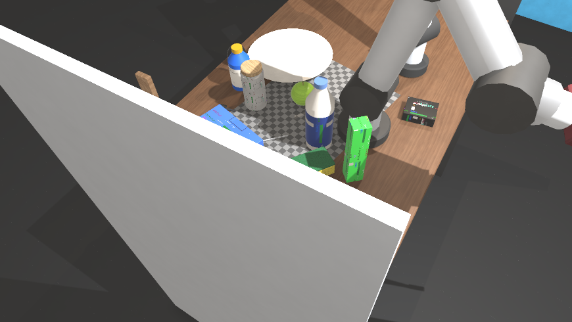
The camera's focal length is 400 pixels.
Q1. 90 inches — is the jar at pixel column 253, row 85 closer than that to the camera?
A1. Yep.

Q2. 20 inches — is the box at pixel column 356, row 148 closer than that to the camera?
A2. Nope.

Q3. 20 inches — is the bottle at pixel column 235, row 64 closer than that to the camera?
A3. Nope.

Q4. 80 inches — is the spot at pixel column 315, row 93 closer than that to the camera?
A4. Yep.

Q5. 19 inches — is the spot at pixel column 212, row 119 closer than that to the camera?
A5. Nope.

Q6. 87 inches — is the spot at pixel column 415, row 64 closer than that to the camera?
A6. Yep.

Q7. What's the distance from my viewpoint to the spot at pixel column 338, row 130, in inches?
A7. Roughly 41.2 inches.

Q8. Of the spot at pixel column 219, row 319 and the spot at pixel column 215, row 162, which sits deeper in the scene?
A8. The spot at pixel column 219, row 319.

